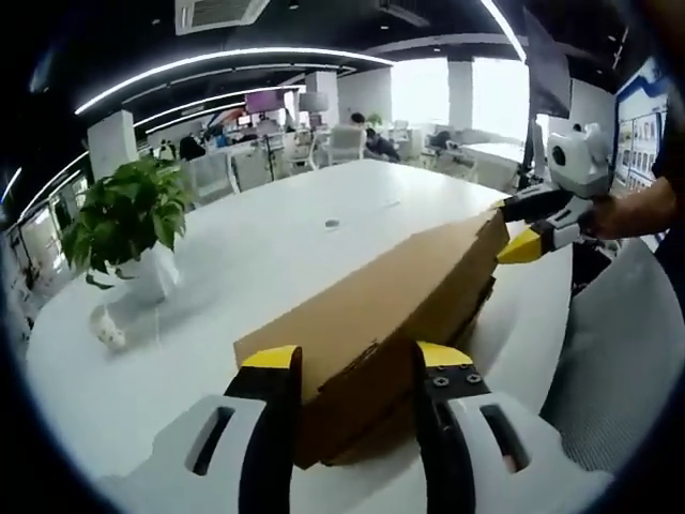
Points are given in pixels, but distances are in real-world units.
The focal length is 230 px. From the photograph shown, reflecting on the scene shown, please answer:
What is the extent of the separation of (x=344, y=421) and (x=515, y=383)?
270 mm

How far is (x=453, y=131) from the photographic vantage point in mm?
3866

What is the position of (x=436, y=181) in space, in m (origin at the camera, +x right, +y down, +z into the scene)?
(0.355, -0.283, 0.888)

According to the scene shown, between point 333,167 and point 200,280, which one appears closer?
point 200,280

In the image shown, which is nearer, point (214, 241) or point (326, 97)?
point (214, 241)

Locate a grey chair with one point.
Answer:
[621, 353]

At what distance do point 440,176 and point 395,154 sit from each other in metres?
2.553

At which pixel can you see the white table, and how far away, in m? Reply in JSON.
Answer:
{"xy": [268, 246], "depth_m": 0.529}

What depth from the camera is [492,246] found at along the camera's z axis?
19.2 centimetres

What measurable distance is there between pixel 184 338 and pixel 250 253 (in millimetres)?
262

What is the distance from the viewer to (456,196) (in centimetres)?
74.9

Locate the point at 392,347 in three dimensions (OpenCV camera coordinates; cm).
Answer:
(2.1, 5.1, 10.8)

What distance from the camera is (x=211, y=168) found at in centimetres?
185.5

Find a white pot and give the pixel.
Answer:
(155, 275)

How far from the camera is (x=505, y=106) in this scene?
3.010 meters

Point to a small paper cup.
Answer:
(107,332)

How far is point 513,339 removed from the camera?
26.6 cm

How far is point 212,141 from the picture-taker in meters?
4.233

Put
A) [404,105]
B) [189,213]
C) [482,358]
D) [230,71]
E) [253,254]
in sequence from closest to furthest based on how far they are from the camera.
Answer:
[482,358]
[253,254]
[189,213]
[230,71]
[404,105]

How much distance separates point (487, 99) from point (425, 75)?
1577mm

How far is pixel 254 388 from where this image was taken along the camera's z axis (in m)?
0.068
